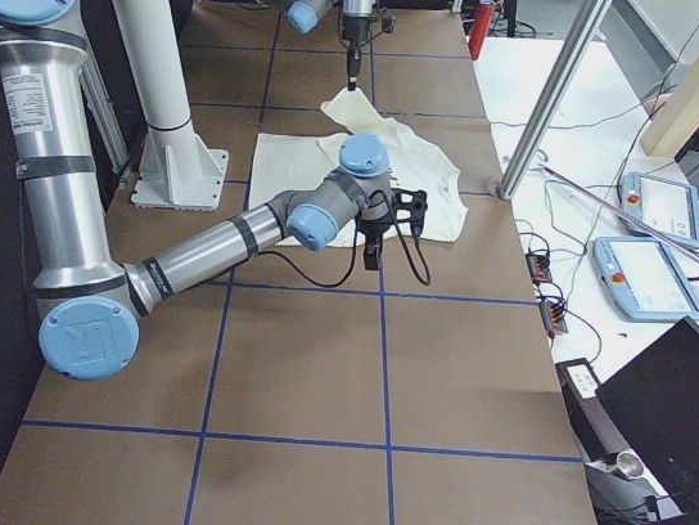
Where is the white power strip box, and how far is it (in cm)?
(581, 376), 113.9 cm
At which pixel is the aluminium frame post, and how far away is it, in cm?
(590, 19), 101.4 cm
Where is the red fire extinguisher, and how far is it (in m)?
(483, 18), 1.962 m
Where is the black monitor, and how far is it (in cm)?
(658, 398), 86.2 cm
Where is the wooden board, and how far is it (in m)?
(680, 115), 1.594 m
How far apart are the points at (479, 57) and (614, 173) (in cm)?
82.1
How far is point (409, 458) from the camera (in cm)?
98.8
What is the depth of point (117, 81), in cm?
147.2
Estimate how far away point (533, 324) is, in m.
1.182
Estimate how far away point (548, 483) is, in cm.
96.1
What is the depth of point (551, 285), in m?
1.364
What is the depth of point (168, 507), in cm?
93.6
